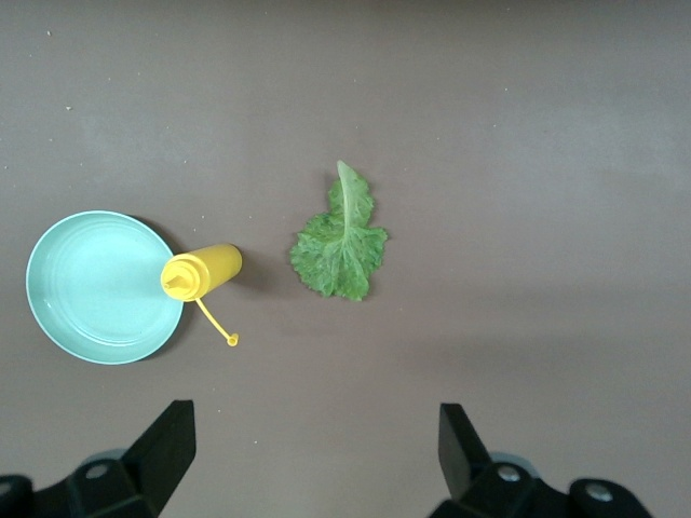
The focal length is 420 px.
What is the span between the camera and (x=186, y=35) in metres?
0.504

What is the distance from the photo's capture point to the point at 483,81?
51.3cm

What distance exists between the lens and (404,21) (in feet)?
1.651

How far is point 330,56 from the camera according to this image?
1.668 ft

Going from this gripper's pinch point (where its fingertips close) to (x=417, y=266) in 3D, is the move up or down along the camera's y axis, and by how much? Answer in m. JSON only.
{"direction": "up", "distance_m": 0.053}

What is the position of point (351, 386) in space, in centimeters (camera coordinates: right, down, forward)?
(0.4, 17.2, 56.8)

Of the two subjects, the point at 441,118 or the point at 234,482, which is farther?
the point at 234,482

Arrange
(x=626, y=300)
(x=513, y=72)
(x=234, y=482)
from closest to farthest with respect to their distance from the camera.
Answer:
1. (x=513, y=72)
2. (x=626, y=300)
3. (x=234, y=482)

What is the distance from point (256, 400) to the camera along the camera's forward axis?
0.572m

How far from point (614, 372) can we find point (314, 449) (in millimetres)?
426

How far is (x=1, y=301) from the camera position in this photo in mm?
551

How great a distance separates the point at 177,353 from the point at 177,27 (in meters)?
0.414

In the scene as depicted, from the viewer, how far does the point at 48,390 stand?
0.569 metres

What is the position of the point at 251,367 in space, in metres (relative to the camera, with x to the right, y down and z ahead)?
(-0.132, 0.144, 0.565)

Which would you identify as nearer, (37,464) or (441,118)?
(441,118)

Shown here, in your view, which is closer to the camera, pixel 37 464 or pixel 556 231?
pixel 556 231

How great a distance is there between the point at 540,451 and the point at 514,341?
16.8 centimetres

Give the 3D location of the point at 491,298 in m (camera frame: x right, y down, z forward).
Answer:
(0.189, 0.050, 0.551)

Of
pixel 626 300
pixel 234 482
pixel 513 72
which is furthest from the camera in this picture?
pixel 234 482

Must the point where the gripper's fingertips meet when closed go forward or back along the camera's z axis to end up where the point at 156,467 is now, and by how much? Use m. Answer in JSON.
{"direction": "back", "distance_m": 0.044}

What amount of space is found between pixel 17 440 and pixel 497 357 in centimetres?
67.3

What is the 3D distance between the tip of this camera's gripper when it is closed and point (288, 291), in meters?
0.392

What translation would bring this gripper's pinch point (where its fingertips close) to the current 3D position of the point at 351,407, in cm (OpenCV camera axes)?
(1.5, 14.2, 40.9)

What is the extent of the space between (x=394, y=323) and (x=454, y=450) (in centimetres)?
43.1

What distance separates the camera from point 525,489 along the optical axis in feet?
0.322

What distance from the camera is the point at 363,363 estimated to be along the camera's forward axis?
1.849ft

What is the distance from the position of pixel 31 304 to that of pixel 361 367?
430 mm
